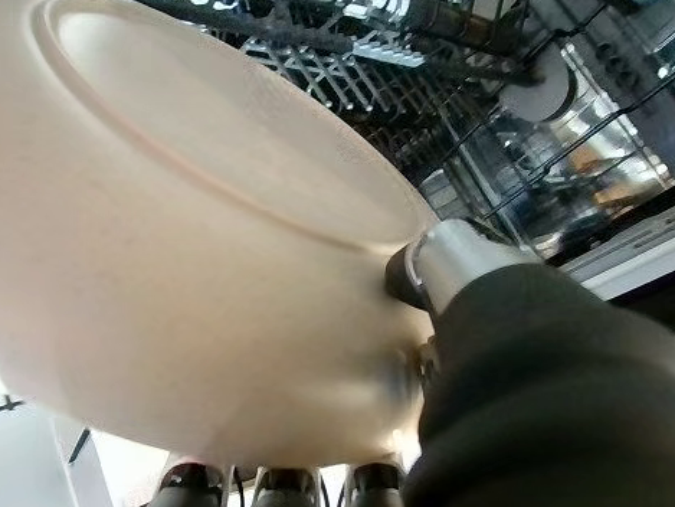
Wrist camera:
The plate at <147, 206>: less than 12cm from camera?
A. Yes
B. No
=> A
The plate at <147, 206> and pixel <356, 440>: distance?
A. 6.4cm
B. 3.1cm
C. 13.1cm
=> A
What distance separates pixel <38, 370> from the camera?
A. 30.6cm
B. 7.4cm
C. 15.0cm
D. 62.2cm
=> B
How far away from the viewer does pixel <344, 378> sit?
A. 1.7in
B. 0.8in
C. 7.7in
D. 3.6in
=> D
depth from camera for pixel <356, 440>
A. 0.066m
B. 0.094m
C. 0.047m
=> B
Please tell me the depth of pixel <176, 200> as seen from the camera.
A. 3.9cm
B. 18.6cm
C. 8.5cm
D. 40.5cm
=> C
